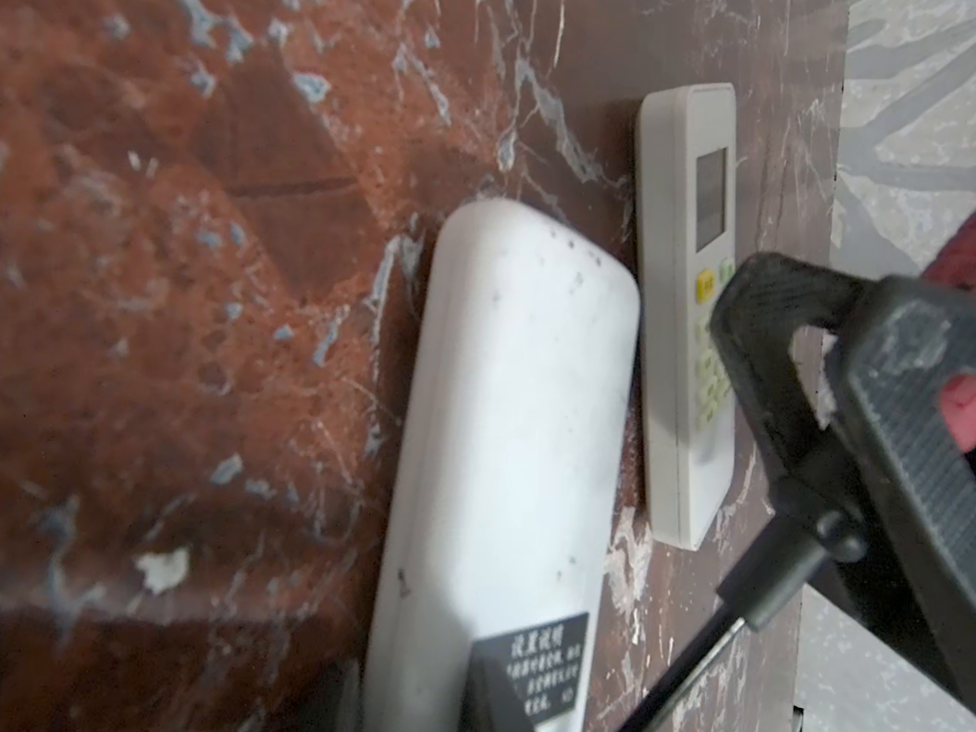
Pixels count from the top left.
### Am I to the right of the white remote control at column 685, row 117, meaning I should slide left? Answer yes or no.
No

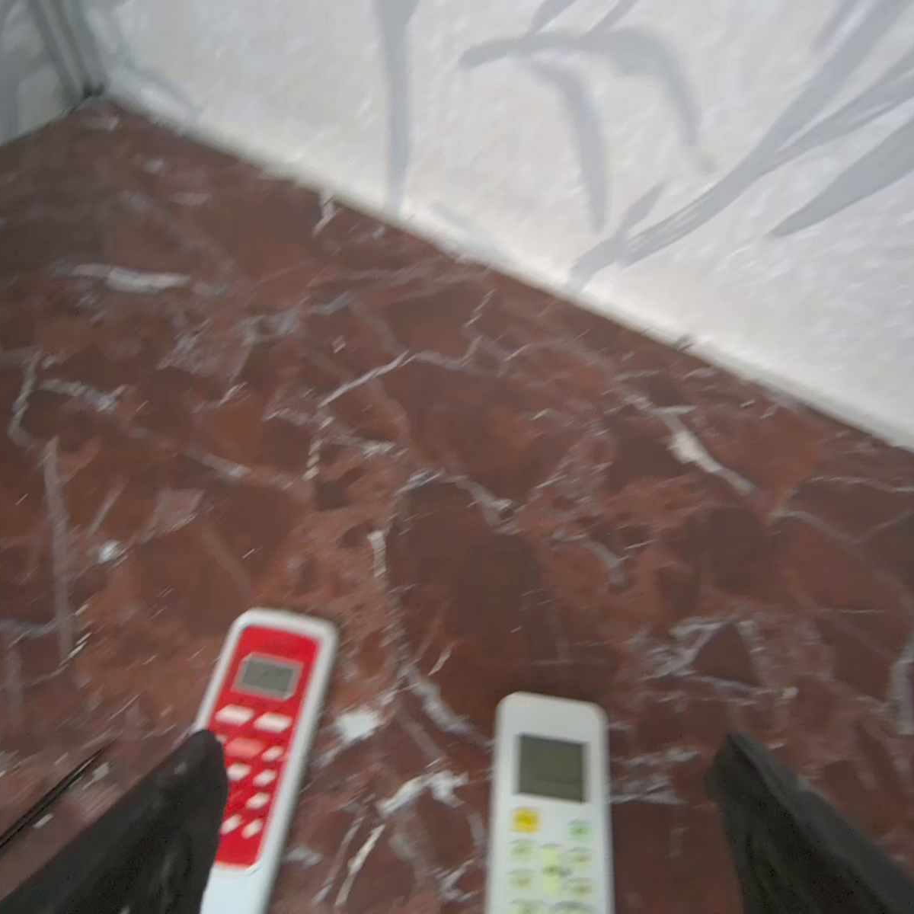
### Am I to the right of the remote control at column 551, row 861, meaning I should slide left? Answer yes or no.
No

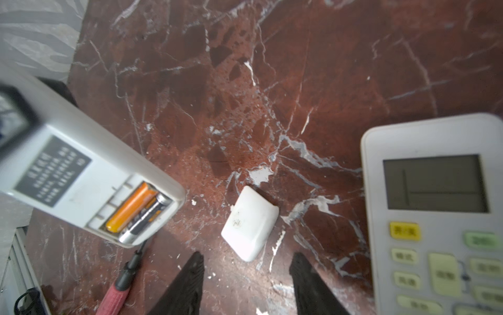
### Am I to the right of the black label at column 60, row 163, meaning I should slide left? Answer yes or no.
Yes

